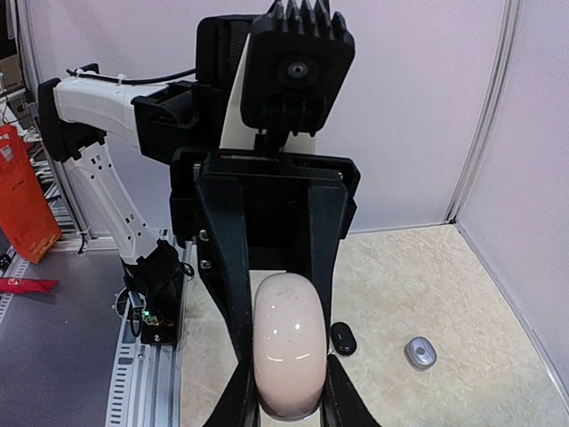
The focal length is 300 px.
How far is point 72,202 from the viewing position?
1.989 feet

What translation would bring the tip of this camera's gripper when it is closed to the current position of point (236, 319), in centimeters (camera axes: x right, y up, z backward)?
(-1.9, 1.4, -1.0)

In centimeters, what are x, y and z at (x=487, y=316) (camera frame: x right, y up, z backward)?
(43.7, -22.4, -53.0)

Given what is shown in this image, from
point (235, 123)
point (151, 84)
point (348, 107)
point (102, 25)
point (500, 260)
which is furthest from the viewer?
point (500, 260)

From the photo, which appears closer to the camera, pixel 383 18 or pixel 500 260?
pixel 383 18

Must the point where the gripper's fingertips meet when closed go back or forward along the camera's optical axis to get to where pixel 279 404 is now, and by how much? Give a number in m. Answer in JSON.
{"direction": "back", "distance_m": 0.022}

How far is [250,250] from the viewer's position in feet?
0.552

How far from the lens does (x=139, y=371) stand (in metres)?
0.430

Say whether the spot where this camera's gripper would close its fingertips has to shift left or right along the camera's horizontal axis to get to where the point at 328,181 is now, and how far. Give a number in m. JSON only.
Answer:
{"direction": "right", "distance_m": 0.019}

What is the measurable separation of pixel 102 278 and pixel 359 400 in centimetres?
68.1

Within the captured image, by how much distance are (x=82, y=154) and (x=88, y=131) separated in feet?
0.110

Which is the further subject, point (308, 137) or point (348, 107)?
point (348, 107)

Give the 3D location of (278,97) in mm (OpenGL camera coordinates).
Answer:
(-3, 43, -109)

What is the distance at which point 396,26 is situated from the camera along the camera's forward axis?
489 mm

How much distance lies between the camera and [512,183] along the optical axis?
0.576 meters

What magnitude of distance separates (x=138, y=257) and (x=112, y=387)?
23.9 cm

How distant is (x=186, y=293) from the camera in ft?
1.890

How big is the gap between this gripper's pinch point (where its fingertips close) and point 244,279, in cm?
3.7

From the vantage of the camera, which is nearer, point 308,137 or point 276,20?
point 276,20

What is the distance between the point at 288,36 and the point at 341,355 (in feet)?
1.667

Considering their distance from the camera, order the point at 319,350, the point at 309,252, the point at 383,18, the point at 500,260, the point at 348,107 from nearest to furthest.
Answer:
the point at 319,350
the point at 309,252
the point at 383,18
the point at 348,107
the point at 500,260

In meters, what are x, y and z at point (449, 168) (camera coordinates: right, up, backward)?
(0.435, 0.117, -0.722)

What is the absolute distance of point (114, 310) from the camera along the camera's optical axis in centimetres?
52.2

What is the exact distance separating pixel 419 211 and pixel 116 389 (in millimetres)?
832

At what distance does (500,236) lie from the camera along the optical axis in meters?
0.623

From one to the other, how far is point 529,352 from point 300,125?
26.95 inches

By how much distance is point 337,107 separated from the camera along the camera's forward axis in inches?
23.07
